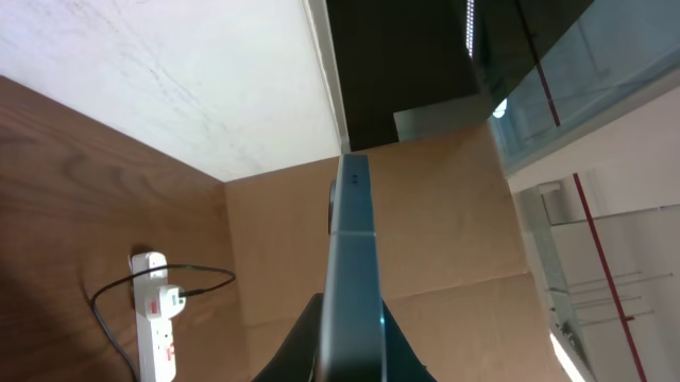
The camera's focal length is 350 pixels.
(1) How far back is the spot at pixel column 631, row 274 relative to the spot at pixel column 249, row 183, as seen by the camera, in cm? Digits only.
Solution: 168
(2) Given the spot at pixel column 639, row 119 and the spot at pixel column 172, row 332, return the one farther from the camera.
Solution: spot at pixel column 639, row 119
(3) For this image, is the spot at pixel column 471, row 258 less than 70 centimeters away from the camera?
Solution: Nope.
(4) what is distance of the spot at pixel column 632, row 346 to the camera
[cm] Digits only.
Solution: 262
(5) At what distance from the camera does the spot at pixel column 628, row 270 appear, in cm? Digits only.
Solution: 270
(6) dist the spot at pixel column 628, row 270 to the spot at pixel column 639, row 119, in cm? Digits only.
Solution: 191
